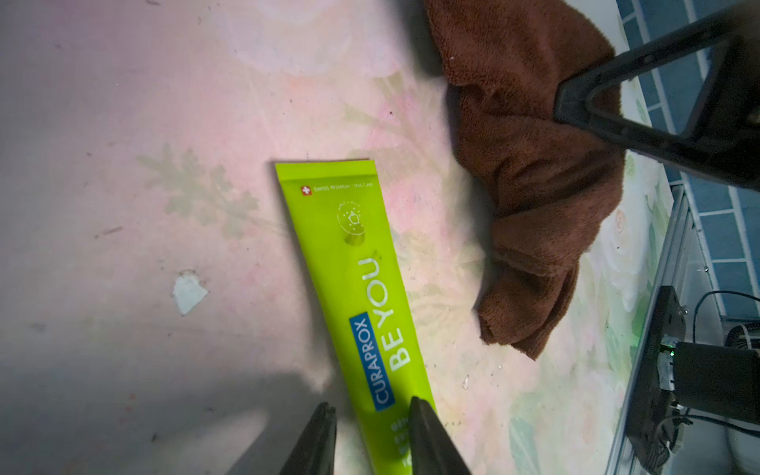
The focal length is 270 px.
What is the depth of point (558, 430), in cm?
19.0
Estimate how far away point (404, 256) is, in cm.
12.9
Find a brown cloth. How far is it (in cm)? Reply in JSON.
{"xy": [513, 46], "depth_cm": 12.6}
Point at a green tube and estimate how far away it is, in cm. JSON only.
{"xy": [333, 196], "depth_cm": 10.3}
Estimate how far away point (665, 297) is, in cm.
32.9
